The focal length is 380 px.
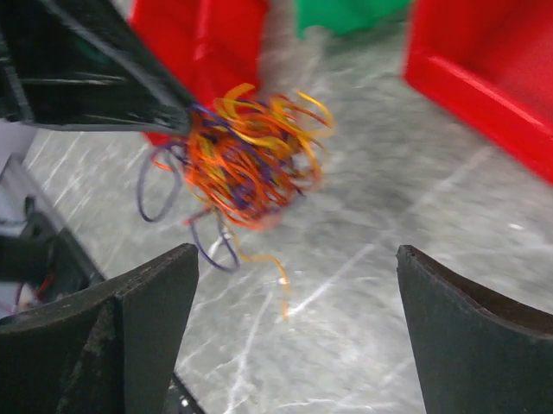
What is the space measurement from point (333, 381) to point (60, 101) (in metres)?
0.239

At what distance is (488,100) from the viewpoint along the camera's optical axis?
196mm

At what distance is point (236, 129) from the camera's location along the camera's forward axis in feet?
0.601

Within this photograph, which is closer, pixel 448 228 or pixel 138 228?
pixel 448 228

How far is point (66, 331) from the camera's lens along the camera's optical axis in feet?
0.245

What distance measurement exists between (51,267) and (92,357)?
0.497 metres

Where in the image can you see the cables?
(251, 155)

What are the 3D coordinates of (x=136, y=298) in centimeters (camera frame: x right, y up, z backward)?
(-3.6, -2.4, -10.2)

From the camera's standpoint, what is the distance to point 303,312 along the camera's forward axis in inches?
11.28

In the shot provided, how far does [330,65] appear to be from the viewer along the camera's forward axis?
0.324 metres

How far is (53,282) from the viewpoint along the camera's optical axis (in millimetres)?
507

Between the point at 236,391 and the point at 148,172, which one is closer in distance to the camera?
the point at 236,391

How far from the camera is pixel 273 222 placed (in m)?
0.324

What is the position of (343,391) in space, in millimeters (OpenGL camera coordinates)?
(46, -127, -255)

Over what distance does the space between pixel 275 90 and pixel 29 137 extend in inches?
22.58

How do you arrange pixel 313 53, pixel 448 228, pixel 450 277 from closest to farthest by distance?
pixel 450 277 → pixel 448 228 → pixel 313 53

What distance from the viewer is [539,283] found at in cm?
19.8

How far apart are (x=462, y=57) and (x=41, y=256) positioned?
52.5cm
